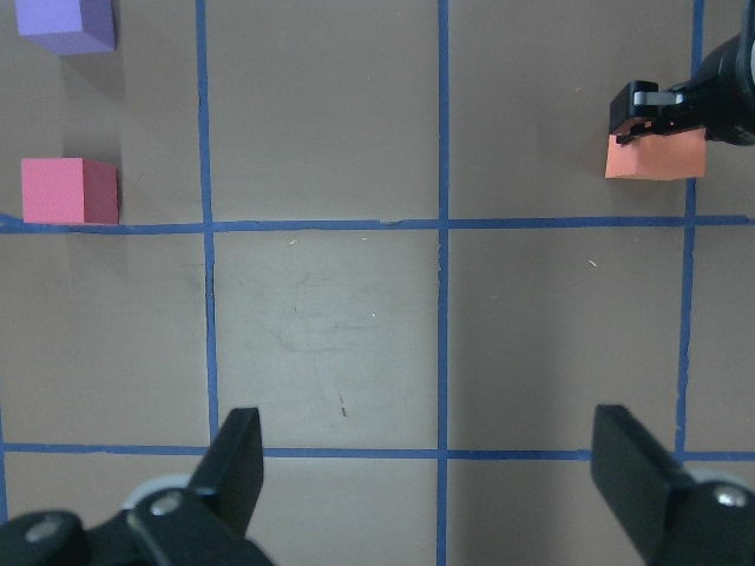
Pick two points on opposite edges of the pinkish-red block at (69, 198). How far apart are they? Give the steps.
Actual size ≈ 6.0 cm
Edges: (69, 158), (69, 223)
Size in the image = 223 - 158 = 65 px
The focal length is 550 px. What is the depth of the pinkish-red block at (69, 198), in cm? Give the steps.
Distance from the camera = focal length * actual size / size in the image = 550 * 6.0 / 65 = 50.8 cm
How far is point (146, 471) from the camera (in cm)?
59.2
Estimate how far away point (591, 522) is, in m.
0.571
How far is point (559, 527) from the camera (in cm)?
57.3
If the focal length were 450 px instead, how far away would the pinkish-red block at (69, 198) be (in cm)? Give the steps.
Distance from the camera = focal length * actual size / size in the image = 450 * 6.0 / 65 = 41.5 cm
